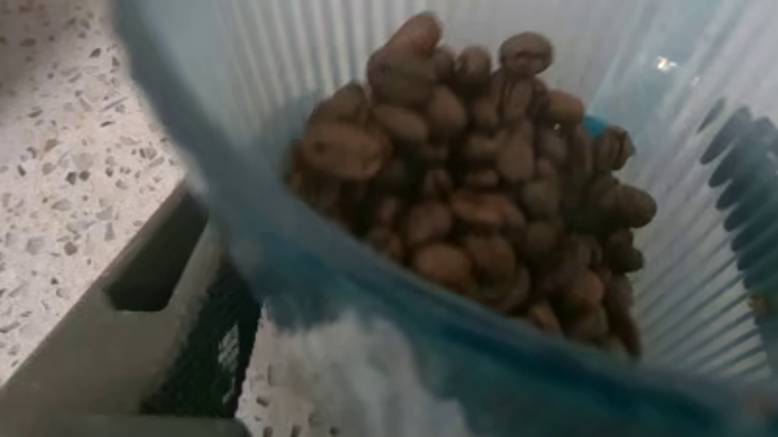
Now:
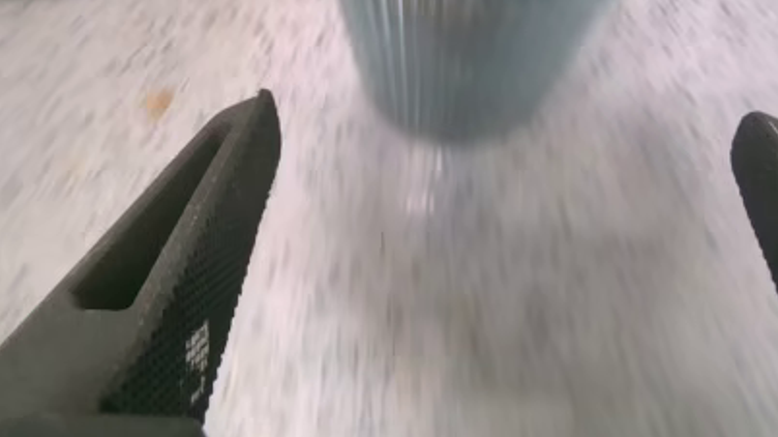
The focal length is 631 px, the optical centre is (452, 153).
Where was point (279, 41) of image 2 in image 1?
hidden
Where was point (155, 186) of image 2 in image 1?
on the gripper
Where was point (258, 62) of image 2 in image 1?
hidden
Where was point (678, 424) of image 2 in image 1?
out of view
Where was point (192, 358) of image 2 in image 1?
on the gripper
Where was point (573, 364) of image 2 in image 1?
out of view
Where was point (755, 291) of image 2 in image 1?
out of view
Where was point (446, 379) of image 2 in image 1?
out of view
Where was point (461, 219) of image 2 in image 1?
out of view
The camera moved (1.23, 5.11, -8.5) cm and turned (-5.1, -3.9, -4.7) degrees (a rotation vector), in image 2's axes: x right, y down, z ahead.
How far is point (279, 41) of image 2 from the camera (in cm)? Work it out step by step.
Same point in image 1: hidden, so can't triangulate
Estimated depth ≈ 23.7 cm
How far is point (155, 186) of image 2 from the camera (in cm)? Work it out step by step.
Same point in image 1: it moves with the camera, so can't triangulate
Estimated depth ≈ 9.4 cm
